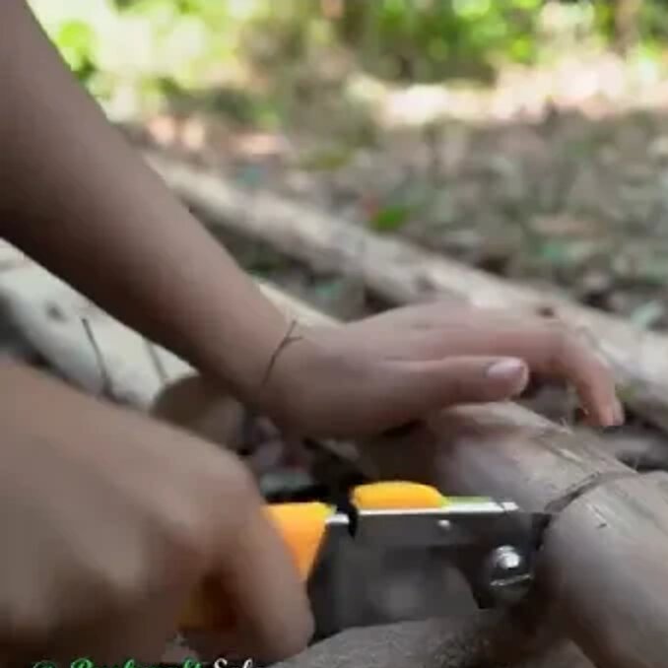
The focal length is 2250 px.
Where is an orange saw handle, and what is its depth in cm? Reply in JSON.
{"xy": [305, 542], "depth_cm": 85.3}
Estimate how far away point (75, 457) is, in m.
0.734
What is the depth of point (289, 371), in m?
1.046
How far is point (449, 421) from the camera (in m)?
1.061
